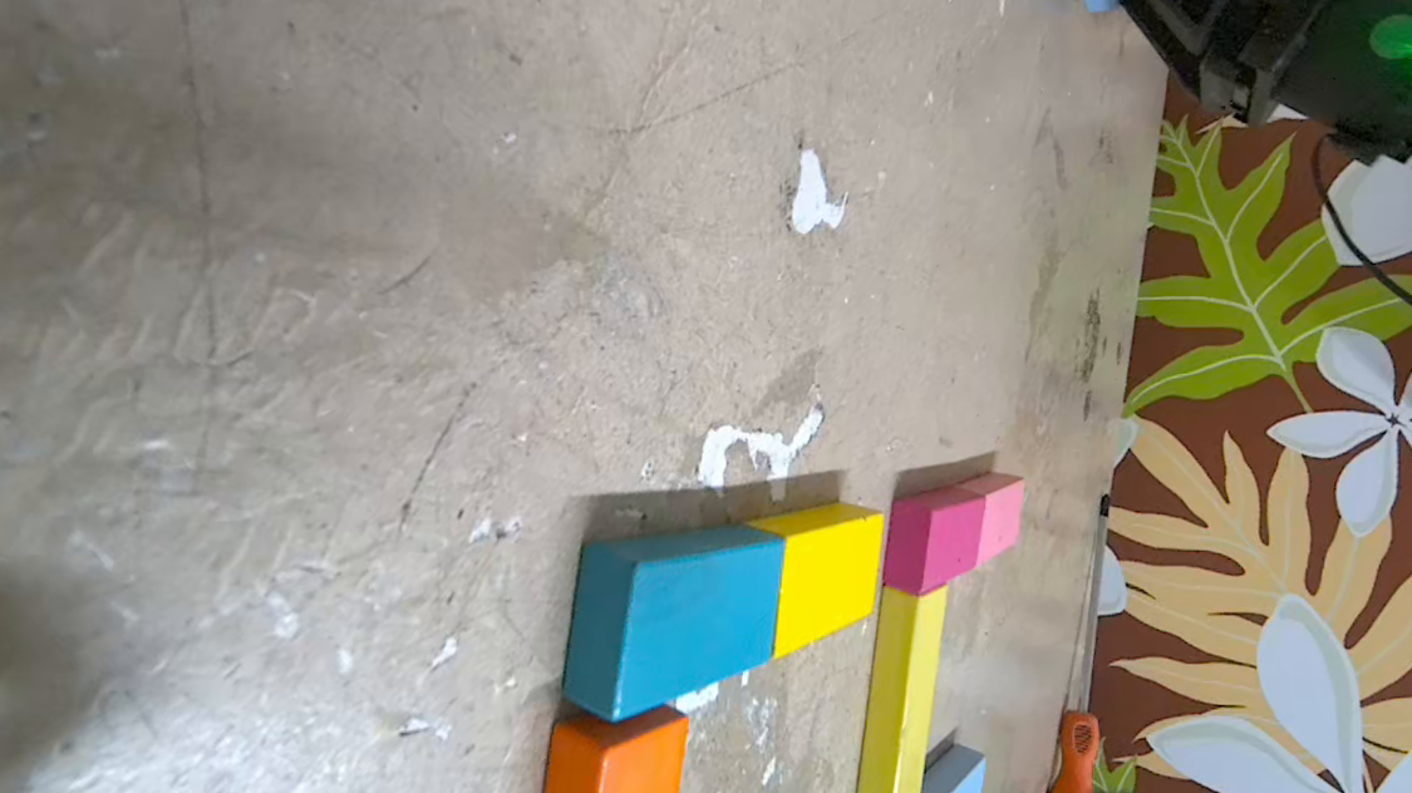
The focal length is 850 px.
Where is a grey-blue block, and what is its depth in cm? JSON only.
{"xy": [957, 773], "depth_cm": 37.2}
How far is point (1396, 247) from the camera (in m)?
0.631
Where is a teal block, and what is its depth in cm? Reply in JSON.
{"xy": [672, 631], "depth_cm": 17.4}
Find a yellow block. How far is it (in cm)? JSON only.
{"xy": [839, 532], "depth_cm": 23.2}
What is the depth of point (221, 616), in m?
0.114
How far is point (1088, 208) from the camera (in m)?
0.494
